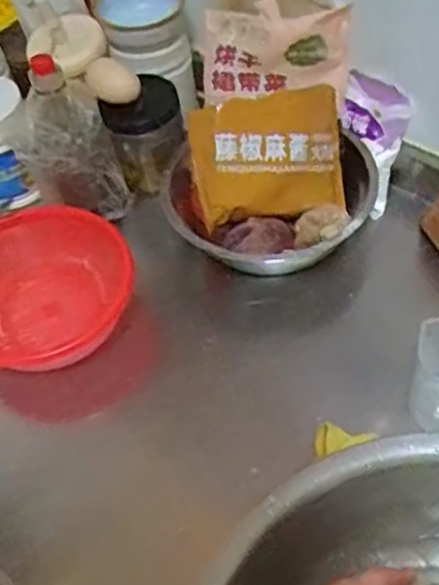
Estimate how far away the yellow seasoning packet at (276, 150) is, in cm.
65.6
